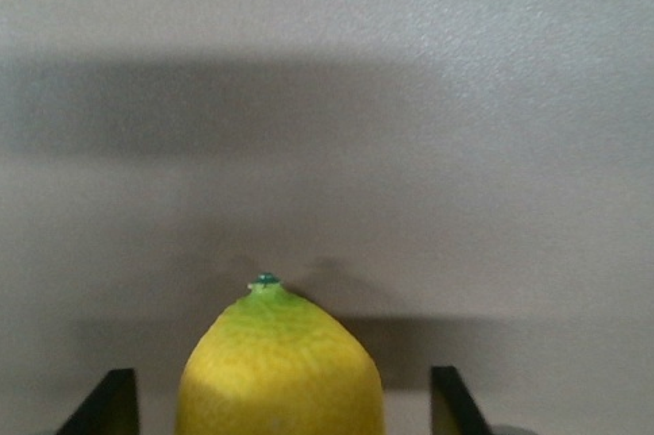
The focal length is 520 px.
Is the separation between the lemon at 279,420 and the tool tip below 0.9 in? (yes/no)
no
